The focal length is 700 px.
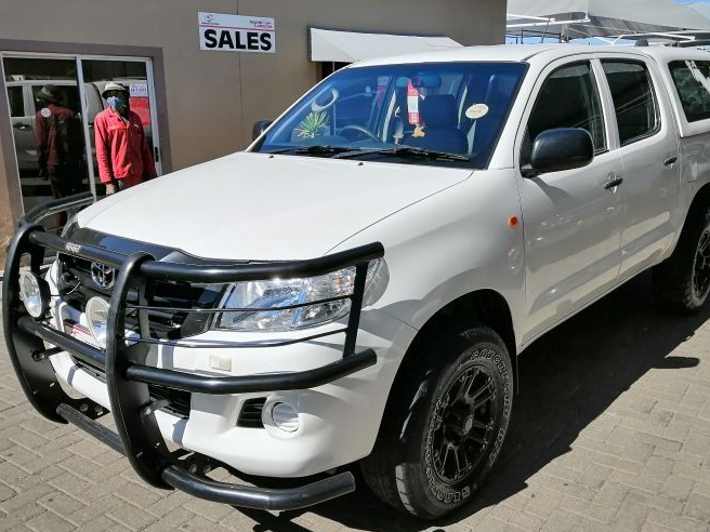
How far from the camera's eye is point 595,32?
2301cm

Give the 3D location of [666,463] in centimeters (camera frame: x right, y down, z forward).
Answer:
(154, 98, 341)

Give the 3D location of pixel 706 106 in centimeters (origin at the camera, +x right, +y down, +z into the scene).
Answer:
(273, -124, 539)

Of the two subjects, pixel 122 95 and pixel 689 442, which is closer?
pixel 689 442

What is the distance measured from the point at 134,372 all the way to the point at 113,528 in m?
1.05

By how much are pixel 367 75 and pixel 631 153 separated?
167 cm

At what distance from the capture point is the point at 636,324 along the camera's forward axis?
5414 millimetres

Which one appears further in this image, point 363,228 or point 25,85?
point 25,85

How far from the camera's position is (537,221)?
10.8ft

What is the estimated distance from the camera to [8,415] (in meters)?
4.19

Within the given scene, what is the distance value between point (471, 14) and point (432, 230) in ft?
37.0

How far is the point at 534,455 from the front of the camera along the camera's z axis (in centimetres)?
353

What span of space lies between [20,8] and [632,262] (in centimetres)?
679

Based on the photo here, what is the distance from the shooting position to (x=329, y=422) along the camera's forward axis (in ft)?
7.96

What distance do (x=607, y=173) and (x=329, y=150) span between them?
1.56 m

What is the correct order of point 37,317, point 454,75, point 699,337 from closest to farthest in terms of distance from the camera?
point 37,317 → point 454,75 → point 699,337

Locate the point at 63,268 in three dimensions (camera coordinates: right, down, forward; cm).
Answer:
(-125, 1, 308)

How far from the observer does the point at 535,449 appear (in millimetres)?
3594

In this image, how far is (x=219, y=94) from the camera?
9553 millimetres

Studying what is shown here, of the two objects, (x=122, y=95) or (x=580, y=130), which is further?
(x=122, y=95)

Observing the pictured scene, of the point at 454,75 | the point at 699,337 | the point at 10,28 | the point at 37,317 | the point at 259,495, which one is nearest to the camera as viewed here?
the point at 259,495

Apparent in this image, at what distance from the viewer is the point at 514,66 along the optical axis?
12.0 ft

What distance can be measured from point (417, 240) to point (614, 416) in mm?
1996
